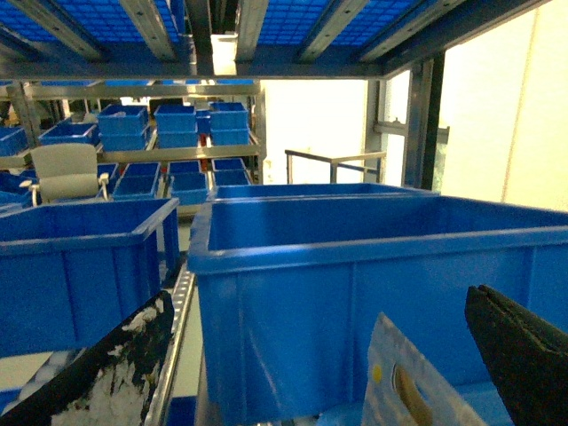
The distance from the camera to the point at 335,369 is 0.34 m.
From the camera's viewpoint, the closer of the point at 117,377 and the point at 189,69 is the point at 117,377.
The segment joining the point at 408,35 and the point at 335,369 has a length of 0.67 m.
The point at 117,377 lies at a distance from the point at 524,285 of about 0.40 m.
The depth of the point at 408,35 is 0.72 m.
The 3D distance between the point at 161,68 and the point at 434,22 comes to 0.59 m.
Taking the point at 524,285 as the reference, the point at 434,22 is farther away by 0.33 m.
